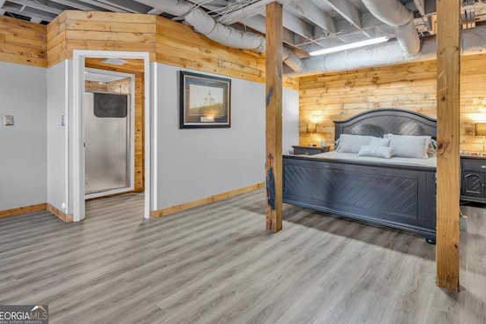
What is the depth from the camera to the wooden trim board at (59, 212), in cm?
376.6
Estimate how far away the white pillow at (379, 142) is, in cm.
485.5
